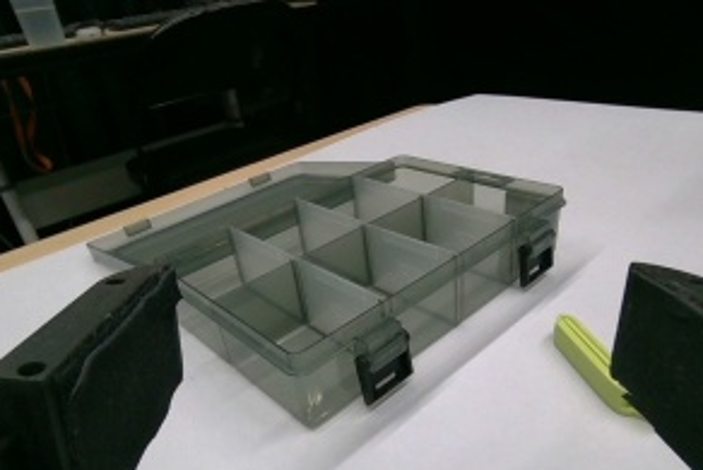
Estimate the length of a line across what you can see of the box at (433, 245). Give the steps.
Physical span ≈ 21.2 cm
Edges: (195, 336), (562, 196)
Span in pixels = √((562 − 195)² + (336 − 196)²) = 393 px
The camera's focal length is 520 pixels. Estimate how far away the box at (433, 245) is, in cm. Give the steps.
Distance from the camera = focal length × physical span / span in pixels = 520 × 21.2 / 393 = 28.1 cm
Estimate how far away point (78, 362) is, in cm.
6.4
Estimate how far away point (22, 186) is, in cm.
138.6
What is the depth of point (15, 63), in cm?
97.1
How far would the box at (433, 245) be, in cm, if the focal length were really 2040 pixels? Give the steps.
Distance from the camera = focal length × physical span / span in pixels = 2040 × 21.2 / 393 = 110.0 cm
